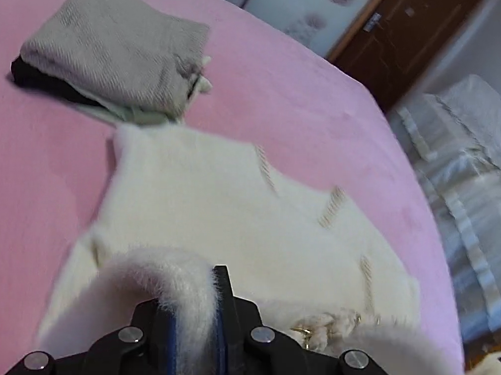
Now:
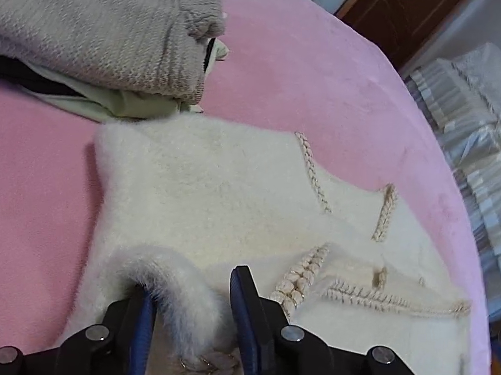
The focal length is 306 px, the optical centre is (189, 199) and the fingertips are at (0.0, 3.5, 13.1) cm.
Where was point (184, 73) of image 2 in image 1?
[172, 98]
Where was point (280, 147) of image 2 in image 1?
[240, 151]
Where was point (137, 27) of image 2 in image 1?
[143, 66]
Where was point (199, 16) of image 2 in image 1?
[185, 60]
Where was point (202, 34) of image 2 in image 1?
[187, 72]
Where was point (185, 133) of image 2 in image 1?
[171, 137]
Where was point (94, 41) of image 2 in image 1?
[116, 73]
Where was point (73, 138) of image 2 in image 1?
[99, 134]
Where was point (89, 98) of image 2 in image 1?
[110, 110]
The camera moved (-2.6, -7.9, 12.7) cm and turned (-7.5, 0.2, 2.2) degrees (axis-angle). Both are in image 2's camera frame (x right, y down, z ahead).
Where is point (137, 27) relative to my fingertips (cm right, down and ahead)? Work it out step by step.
Match in image 1: (143, 66)
Lens distortion: too large to triangulate
Depth by eye ≈ 24.8 cm
Right of the camera ≈ -4.8 cm
Down from the camera ≈ -15.9 cm
From the fingertips = (right, down, depth) − fingertips = (-4.8, -15.9, 24.8) − (0.0, 3.5, 13.1) = (-4.8, -19.4, 11.7) cm
Would closing now pinch that exact spot? no
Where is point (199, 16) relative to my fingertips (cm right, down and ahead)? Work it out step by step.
Match in image 1: (185, 60)
Lens distortion: too large to triangulate
Depth by eye ≈ 25.6 cm
Right of the camera ≈ 1.0 cm
Down from the camera ≈ -17.6 cm
From the fingertips = (right, down, depth) − fingertips = (1.0, -17.6, 25.6) − (0.0, 3.5, 13.1) = (1.0, -21.1, 12.5) cm
Would closing now pinch that exact spot? no
